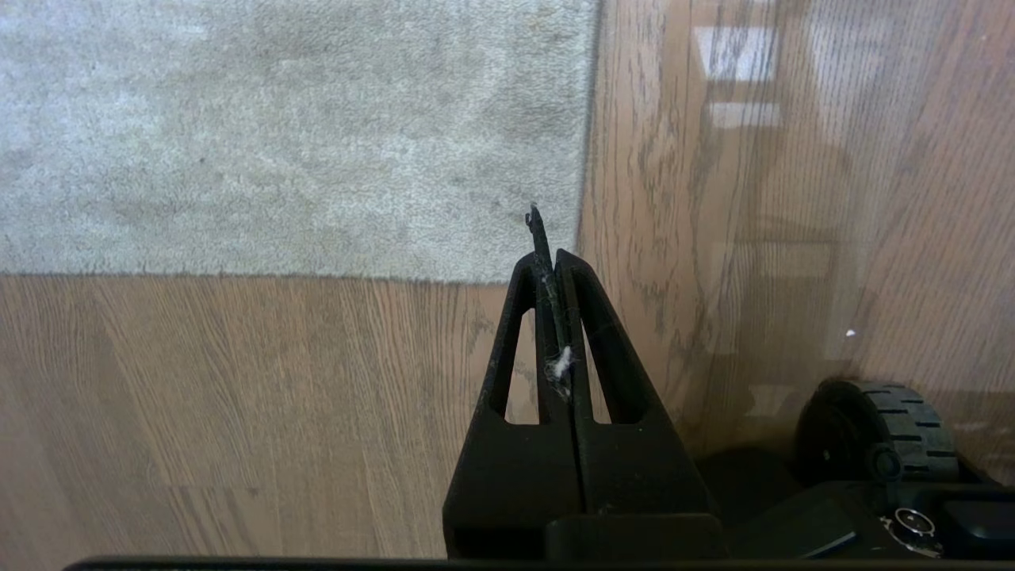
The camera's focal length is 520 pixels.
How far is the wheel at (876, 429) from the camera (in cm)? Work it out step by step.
Actual size: about 13.6 cm
Edge pixels: (796, 432), (945, 428)
Apparent size = sqrt((945 - 796)^2 + (432 - 428)^2) = 149 px
Distance from the camera = focal length * actual size / apparent size = 520 * 13.6 / 149 = 47.5 cm
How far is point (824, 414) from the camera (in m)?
0.514
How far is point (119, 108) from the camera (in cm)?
44.2
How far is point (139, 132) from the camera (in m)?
0.450
